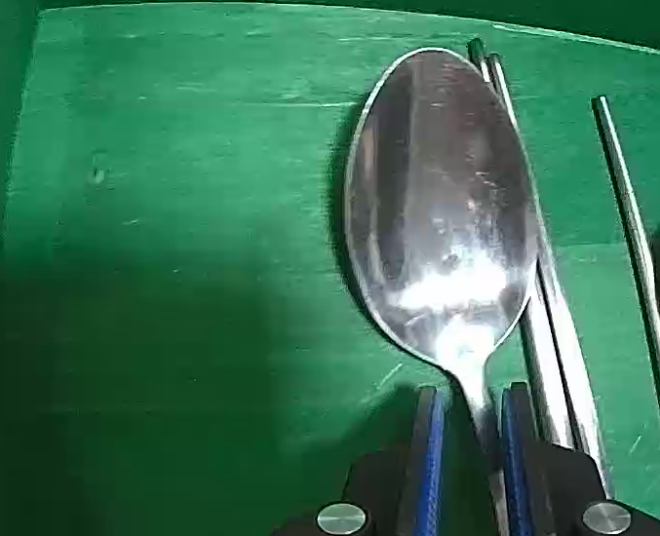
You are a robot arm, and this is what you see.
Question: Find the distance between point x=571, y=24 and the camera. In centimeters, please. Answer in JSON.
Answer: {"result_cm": 14.6}

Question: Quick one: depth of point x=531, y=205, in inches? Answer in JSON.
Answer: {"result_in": 5.0}

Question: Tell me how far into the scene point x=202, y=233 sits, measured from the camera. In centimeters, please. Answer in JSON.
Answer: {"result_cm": 13.1}

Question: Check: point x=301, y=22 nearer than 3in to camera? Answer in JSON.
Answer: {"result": false}

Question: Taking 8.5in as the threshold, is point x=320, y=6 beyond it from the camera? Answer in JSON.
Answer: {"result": false}

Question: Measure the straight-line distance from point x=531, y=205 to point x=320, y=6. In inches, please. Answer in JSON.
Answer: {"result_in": 2.9}

